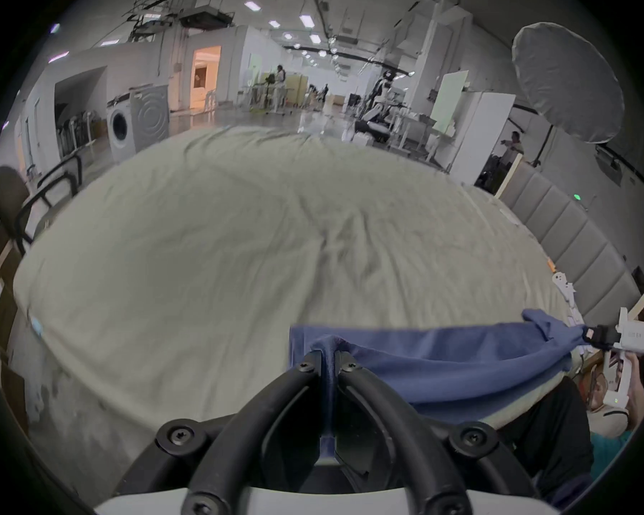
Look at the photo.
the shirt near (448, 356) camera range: 19.3 cm
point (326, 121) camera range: 435.9 cm
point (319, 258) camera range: 29.0 cm
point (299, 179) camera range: 46.9 cm
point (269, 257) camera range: 27.6 cm
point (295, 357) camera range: 18.7 cm
